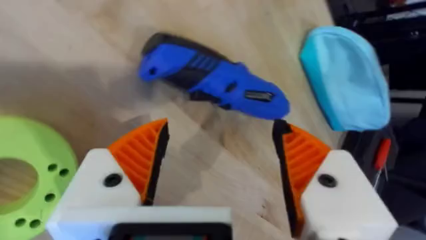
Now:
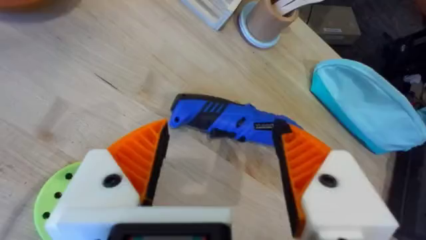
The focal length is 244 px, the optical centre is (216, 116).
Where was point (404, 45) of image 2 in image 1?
[356, 21]
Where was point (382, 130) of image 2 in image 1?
[352, 111]
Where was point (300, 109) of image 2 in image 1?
[285, 75]
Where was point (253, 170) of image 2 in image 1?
[227, 140]
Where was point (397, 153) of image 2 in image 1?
[350, 131]
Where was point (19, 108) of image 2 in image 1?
out of view
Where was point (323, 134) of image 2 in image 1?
[299, 106]
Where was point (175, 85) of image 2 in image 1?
[153, 17]
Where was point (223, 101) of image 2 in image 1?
[216, 56]
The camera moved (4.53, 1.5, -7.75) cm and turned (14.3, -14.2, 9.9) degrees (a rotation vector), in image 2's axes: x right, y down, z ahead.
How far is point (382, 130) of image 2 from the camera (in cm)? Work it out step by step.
In image 1: (352, 111)
Lens distortion: small
Without the rotation = (352, 111) rotated by (-14.3, 14.2, -9.9) degrees = (451, 143)
Parallax in x = 451 − 382 = 69 px
Pixels from centre = 451 − 216 = 235 px
Depth = (focal length × move right − pixels from centre × move ahead) ÷ parallax = (244 × 4.53 − 235 × (-7.75)) ÷ 69 = (1105.32 − (-1821.25)) ÷ 69 = 2926.57 ÷ 69 = 42.4 cm
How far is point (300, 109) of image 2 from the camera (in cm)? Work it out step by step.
In image 1: (285, 75)
Lens distortion: small
Without the rotation = (285, 75) rotated by (-14.3, 14.2, -9.9) degrees = (351, 117)
Parallax in x = 351 − 300 = 51 px
Pixels from centre = 351 − 216 = 135 px
Depth = (focal length × move right − pixels from centre × move ahead) ÷ parallax = (244 × 4.53 − 135 × (-7.75)) ÷ 51 = (1105.32 − (-1046.25)) ÷ 51 = 2151.57 ÷ 51 = 42.2 cm
